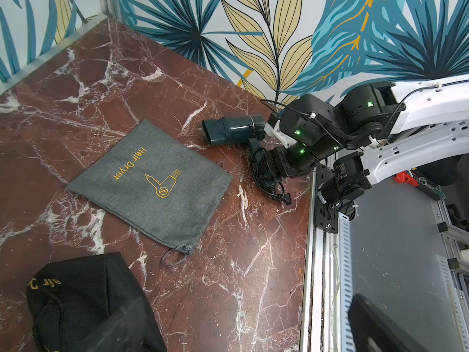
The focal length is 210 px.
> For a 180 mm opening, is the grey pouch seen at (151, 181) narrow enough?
No.
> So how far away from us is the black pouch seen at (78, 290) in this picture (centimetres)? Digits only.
25.1
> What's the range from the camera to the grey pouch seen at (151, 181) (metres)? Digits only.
0.440
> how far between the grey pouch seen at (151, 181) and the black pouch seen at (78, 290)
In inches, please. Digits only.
8.9
